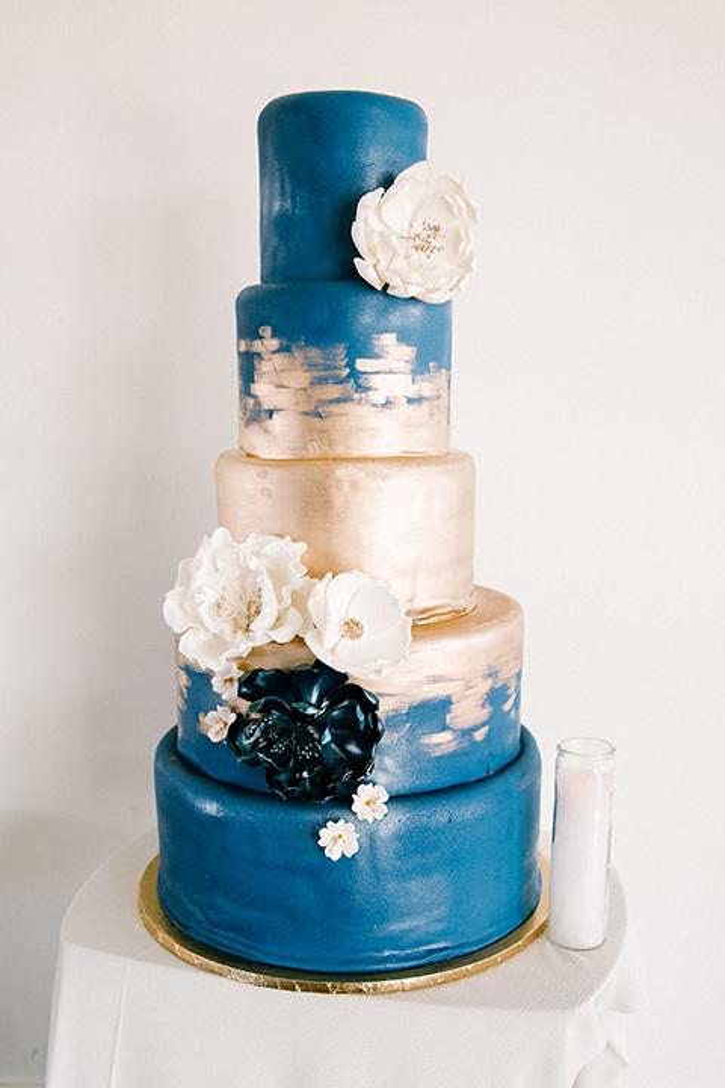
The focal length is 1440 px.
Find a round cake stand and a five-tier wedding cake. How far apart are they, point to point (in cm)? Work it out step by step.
Round cake stand: pixel (333, 981), depth: about 127.5 cm
Five-tier wedding cake: pixel (349, 593), depth: about 125.4 cm
Offset in the image plane: about 34.5 cm
Depth offset = 127.5 - 125.4 = 2.1 cm
Straight-line distance = sqrt(offset in the image plane^2 + depth offset^2) = sqrt(34.5^2 + 2.1^2) = 34.6 cm
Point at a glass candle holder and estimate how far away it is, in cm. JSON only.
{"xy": [582, 843], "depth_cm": 133.6}
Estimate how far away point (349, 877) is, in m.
1.274
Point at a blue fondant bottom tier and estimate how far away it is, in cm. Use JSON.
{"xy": [355, 896], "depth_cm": 127.8}
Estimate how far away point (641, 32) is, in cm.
162.3
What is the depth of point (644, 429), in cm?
169.0
